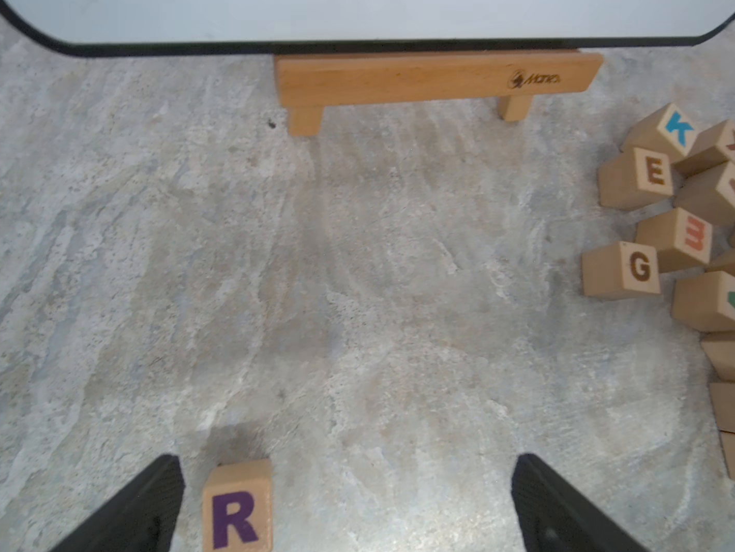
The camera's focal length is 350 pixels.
1. Which one is closer up, the table at (344,304) or the surface at (698,144)?
the table at (344,304)
2. Which one is closer up, the surface at (316,405) or the surface at (469,292)?
the surface at (316,405)
3. Which one is closer up, the surface at (20,340) or the surface at (240,73)?
the surface at (20,340)
